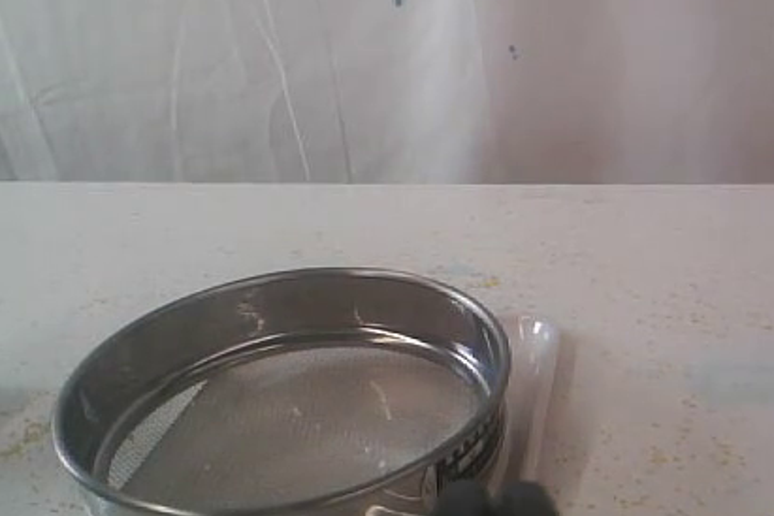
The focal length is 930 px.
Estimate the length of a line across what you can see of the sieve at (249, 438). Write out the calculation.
True size ≈ 18.5 cm
Edge pixels: (74, 478), (508, 381)
Size in pixels = √((508 - 74)² + (478 - 381)²) = 445 px
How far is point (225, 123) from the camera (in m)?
0.908
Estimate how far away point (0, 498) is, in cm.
45.9
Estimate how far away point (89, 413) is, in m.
0.441
